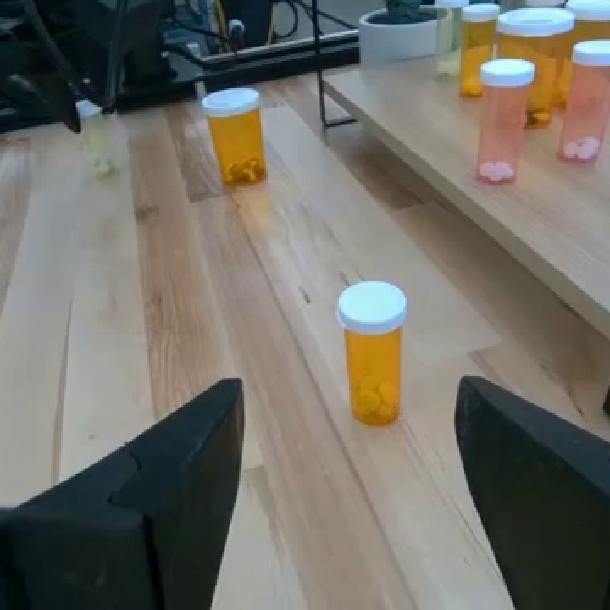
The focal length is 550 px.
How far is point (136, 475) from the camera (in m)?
0.066
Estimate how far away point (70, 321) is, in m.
0.330
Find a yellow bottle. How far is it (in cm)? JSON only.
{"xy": [371, 307], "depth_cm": 21.4}
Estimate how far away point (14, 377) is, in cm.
29.6
